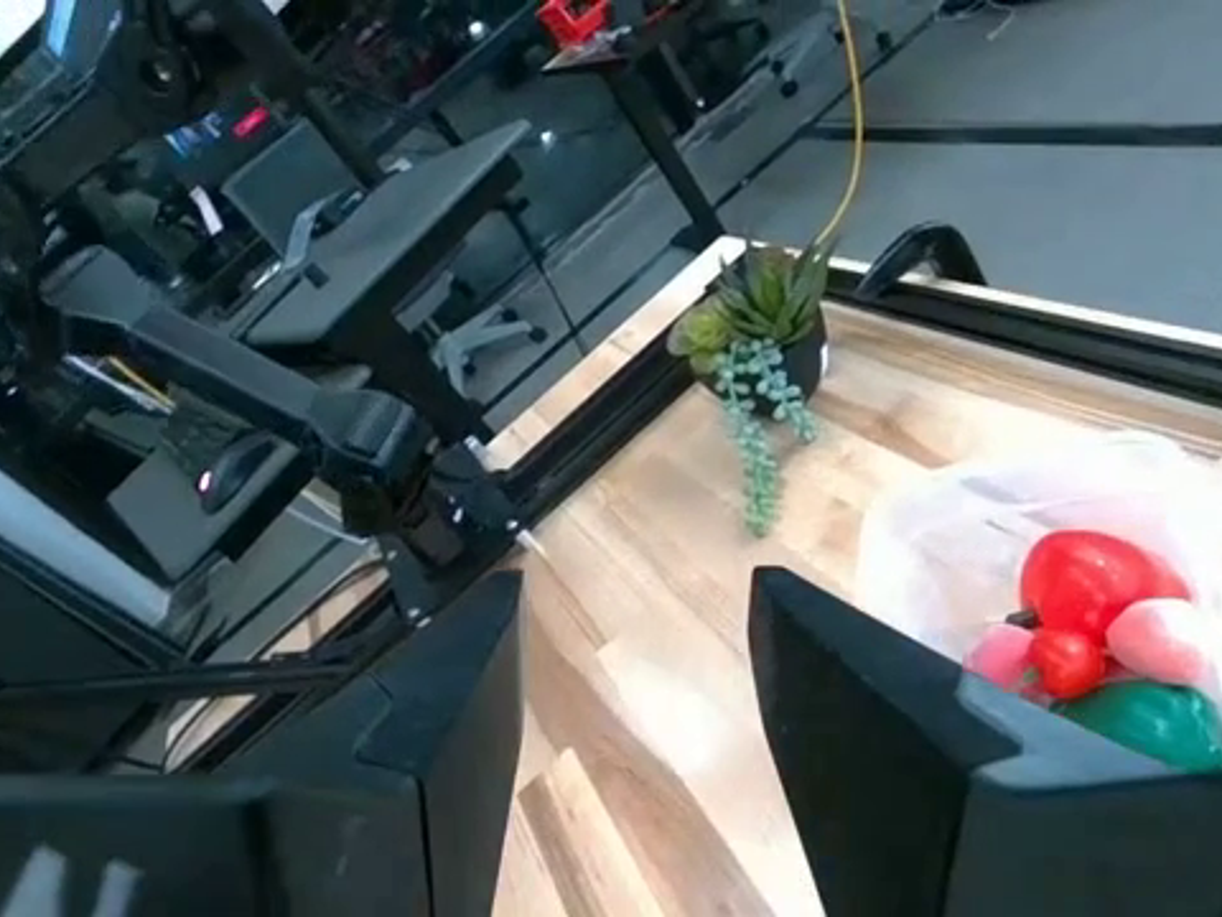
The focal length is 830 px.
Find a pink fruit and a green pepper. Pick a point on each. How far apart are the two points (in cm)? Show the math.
Pink fruit: at (1157, 638), depth ≈ 28.9 cm
Green pepper: at (1157, 717), depth ≈ 28.3 cm
Gap in the image plane ≈ 2.6 cm
Depth gap = 28.9 - 28.3 = 0.6 cm
Distance = sqrt(gap in the image plane^2 + depth gap^2) = sqrt(2.6^2 + 0.6^2) = 2.7 cm
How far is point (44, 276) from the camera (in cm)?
56.4
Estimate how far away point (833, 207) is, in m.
2.747
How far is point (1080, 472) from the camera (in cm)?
34.2
